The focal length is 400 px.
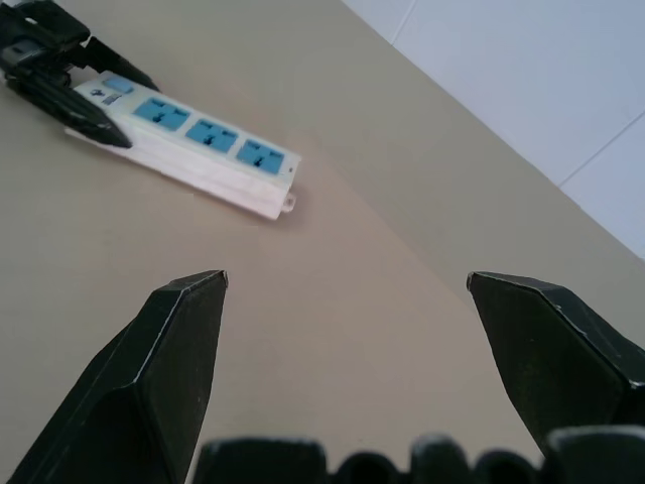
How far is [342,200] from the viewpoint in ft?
1.316

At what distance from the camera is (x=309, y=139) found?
0.443m

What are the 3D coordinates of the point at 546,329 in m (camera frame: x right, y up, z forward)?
(0.042, -0.016, 0.072)

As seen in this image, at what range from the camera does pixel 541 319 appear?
73mm

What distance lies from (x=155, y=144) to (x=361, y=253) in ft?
0.642

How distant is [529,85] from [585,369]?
68.4 cm

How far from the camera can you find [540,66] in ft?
1.981

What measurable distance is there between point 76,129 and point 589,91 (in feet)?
2.156

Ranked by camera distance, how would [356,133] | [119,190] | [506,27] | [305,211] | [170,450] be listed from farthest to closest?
[506,27] → [356,133] → [305,211] → [119,190] → [170,450]

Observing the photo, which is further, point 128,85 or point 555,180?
point 555,180

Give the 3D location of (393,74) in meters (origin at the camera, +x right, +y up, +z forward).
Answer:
(0.130, 0.288, 0.679)

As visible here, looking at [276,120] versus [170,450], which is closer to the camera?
[170,450]

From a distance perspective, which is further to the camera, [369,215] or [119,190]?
[369,215]

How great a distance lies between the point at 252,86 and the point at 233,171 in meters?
0.191

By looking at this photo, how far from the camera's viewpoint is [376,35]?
76.4 cm

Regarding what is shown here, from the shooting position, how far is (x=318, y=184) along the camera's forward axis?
40.1 centimetres

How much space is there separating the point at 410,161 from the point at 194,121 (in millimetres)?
281

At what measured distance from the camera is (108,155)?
1.012 ft

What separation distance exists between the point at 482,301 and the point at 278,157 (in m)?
0.284

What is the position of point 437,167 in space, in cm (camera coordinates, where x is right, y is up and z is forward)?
(15.9, 9.9, 52.7)

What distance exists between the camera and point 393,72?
2.251 feet

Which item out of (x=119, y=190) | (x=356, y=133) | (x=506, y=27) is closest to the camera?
(x=119, y=190)

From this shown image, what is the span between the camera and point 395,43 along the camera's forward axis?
0.731 m
